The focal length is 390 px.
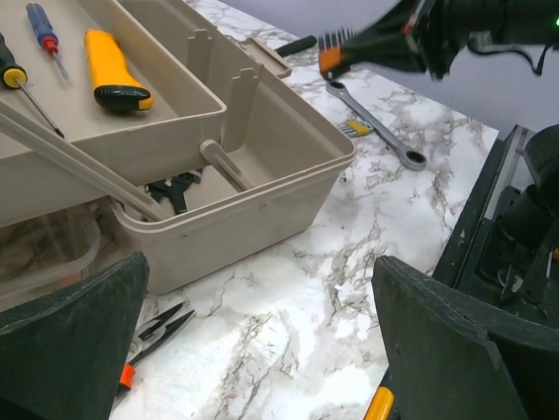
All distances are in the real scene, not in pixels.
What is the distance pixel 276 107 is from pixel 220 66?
113 millimetres

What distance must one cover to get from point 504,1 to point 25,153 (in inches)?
13.85

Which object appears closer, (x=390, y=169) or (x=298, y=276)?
(x=298, y=276)

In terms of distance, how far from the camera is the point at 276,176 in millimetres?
448

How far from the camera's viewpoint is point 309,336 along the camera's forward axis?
0.33 m

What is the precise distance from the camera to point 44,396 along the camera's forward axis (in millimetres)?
83

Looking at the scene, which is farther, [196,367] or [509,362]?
[196,367]

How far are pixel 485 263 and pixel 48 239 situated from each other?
1.460 ft

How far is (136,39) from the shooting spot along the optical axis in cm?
32.0

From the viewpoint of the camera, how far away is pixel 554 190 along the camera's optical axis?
385 millimetres

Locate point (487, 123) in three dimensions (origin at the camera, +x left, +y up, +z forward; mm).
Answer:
(-381, 159, 709)

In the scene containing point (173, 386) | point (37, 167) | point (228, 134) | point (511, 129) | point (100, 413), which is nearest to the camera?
point (100, 413)

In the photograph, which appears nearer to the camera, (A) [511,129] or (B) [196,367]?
(B) [196,367]

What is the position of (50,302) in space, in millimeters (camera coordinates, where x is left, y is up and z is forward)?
(57, -23, 96)

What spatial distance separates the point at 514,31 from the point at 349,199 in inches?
9.10

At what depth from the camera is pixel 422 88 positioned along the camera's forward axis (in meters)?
0.73

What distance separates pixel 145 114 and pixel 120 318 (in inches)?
8.18

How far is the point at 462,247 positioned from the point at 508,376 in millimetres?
429

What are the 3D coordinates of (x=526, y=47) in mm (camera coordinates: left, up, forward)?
(-206, 135, 322)

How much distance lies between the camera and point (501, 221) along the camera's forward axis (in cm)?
47.3

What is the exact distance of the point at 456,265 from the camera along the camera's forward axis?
42.7cm

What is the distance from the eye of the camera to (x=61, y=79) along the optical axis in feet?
1.00

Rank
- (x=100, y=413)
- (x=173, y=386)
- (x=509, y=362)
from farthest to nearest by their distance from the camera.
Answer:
1. (x=173, y=386)
2. (x=100, y=413)
3. (x=509, y=362)
